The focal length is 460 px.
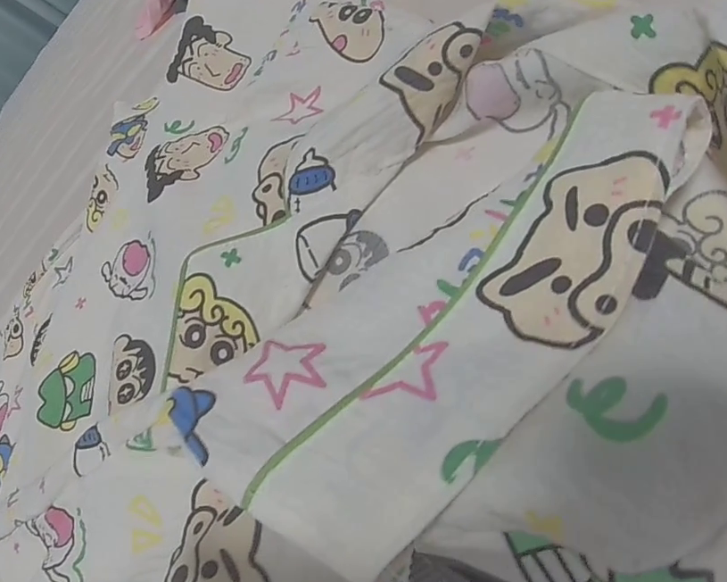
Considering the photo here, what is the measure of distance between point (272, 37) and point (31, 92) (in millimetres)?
836

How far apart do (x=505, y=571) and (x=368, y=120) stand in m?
0.145

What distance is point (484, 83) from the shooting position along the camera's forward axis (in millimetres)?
158

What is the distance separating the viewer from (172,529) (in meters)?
0.145

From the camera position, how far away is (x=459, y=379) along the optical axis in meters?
0.120

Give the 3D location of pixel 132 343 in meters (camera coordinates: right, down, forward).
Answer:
(-0.112, 0.025, 0.208)

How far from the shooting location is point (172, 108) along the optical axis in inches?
10.46

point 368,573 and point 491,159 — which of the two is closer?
point 368,573

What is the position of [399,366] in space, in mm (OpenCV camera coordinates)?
(10, 20, 126)

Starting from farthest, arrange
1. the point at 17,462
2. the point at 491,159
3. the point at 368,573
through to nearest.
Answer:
the point at 17,462 > the point at 491,159 > the point at 368,573

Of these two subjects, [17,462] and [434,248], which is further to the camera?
[17,462]

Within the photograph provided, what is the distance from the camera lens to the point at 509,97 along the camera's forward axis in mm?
156

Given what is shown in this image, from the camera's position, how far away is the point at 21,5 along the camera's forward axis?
3.249 feet

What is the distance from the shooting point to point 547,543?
0.332 ft

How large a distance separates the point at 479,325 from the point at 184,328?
105mm

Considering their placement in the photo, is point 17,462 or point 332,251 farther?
point 17,462

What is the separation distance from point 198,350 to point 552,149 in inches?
5.48

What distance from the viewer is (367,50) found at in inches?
8.39

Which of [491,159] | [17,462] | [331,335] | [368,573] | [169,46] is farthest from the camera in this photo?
[169,46]

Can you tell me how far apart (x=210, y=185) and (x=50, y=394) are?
15.9cm

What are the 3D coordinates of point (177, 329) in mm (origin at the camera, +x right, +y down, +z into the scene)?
(-69, 14, 165)

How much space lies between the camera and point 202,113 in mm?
260

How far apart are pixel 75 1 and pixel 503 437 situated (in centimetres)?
154.4
